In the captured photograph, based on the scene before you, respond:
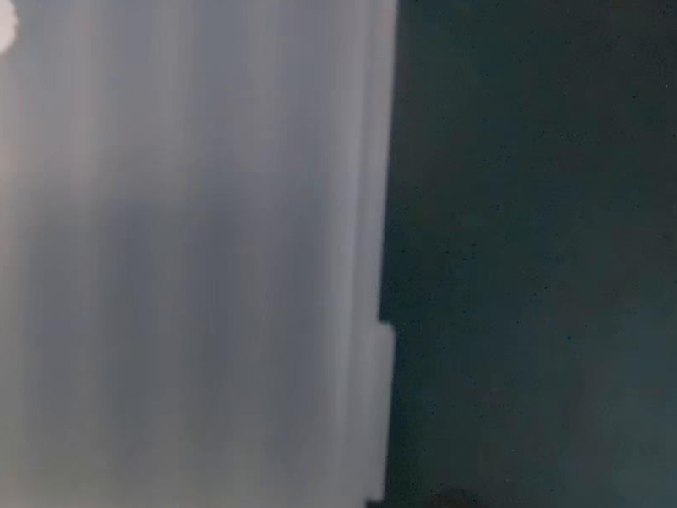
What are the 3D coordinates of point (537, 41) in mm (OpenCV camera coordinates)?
(29, -32, 104)

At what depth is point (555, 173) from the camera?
0.109 metres

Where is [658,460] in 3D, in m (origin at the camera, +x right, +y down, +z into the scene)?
(0.051, 0.033, 0.123)

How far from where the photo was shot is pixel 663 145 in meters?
0.112

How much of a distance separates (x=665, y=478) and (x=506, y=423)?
29 mm

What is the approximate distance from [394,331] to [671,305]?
45 mm

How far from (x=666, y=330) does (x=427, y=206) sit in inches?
1.75

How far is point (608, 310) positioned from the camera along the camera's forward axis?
116 mm

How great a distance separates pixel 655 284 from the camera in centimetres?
11.6

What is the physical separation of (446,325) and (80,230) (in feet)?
0.213

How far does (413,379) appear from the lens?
11.0 centimetres

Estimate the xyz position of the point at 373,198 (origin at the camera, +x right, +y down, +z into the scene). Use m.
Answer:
(0.005, -0.009, 0.102)

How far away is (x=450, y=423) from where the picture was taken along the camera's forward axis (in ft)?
0.372

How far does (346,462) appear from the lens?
0.109 meters

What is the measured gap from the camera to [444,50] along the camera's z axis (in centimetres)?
10.1

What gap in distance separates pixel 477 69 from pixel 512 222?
24mm

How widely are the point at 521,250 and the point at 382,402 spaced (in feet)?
0.109

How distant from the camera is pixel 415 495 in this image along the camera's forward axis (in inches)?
4.51
